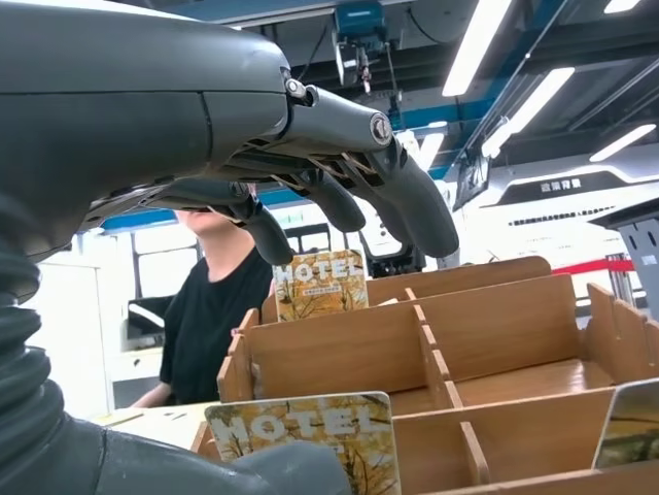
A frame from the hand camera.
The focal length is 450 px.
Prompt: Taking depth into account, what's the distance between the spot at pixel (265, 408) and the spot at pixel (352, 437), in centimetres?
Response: approx 3 cm

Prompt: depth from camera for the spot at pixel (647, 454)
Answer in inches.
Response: Looks like 5 in.

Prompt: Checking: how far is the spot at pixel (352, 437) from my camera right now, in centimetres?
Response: Its depth is about 14 cm.

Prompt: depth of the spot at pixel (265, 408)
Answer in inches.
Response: Depth: 5 in.

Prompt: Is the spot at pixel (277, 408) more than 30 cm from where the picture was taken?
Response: No.

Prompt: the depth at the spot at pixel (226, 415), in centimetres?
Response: About 14 cm.

